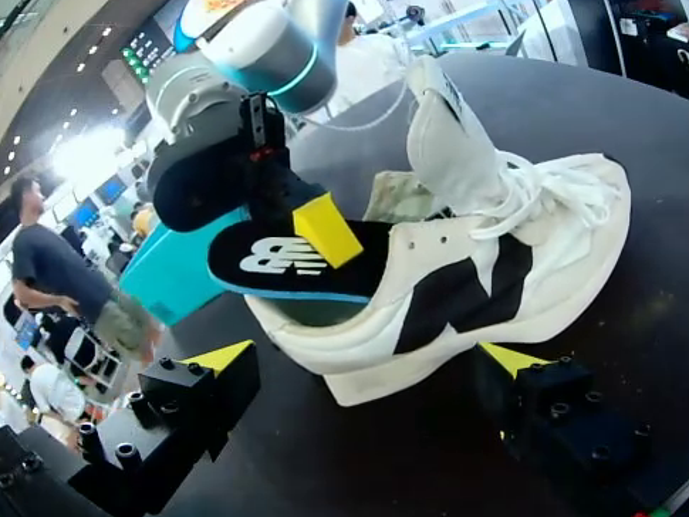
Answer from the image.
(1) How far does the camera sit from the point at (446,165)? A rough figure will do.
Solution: Depth: 12 cm.
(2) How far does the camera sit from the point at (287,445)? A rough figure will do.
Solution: Depth: 22 cm.
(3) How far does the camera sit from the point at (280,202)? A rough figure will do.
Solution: Depth: 18 cm.
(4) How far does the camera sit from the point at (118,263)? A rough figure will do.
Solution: Depth: 381 cm.
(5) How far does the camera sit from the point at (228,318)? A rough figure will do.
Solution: Depth: 42 cm.
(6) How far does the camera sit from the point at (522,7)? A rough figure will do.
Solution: Depth: 164 cm.
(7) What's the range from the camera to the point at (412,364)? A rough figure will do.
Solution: That's 18 cm.
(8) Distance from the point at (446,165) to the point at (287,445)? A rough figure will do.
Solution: About 24 cm apart.
